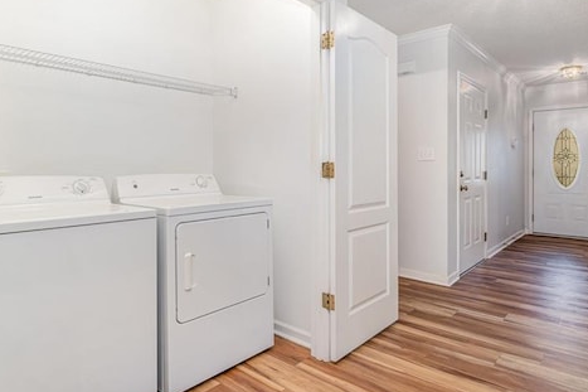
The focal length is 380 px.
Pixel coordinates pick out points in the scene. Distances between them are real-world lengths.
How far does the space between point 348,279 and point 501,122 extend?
384cm

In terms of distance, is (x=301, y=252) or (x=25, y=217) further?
(x=301, y=252)

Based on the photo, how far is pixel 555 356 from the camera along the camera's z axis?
2175mm

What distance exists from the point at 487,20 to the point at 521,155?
326cm

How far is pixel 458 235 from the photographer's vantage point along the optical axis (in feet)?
12.0

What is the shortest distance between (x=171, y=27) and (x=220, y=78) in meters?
0.48

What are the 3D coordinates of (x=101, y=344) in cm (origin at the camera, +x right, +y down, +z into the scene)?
(-79, 61, 167)

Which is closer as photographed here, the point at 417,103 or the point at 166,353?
the point at 166,353

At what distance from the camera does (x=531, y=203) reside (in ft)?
19.1

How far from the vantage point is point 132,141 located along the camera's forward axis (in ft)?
8.20

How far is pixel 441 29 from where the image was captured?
11.0 feet

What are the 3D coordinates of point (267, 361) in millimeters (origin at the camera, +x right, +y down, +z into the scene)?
(-144, 926, 2225)

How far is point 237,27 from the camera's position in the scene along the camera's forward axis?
2675 millimetres

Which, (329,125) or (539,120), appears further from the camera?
(539,120)

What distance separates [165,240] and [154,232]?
2.5 inches

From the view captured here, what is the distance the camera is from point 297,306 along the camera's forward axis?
245 centimetres

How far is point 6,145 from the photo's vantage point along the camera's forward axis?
200 cm

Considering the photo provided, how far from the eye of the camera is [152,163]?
8.56ft

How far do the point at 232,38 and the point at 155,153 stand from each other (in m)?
0.99

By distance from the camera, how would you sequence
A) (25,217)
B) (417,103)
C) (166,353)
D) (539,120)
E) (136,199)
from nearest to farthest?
(25,217), (166,353), (136,199), (417,103), (539,120)

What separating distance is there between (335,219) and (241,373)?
37.6 inches

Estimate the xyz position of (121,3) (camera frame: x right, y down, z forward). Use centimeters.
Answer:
(-109, -123, 240)

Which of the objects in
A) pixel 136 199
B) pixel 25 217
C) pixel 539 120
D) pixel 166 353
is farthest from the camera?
pixel 539 120
